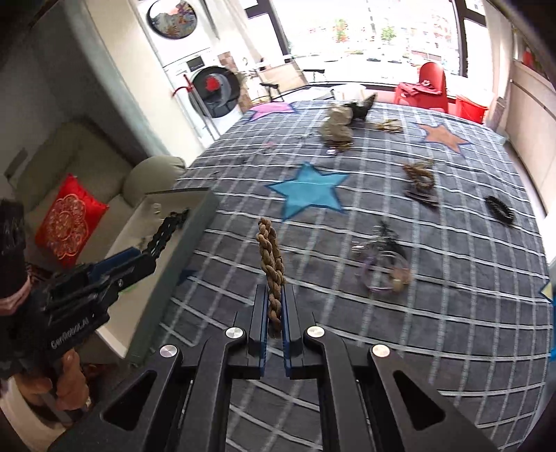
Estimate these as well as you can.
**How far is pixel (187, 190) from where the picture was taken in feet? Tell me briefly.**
Maybe 1.2 ft.

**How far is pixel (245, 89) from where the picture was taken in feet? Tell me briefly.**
Maybe 5.3 ft.

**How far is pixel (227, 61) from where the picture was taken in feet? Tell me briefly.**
Maybe 4.9 ft.

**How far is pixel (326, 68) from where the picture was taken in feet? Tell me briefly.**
Maybe 5.1 ft.

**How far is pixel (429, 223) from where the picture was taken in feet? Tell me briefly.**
Maybe 0.7 ft.

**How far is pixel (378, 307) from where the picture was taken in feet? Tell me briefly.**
Maybe 0.6 ft.

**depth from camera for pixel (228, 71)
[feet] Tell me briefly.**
Roughly 4.6 ft.

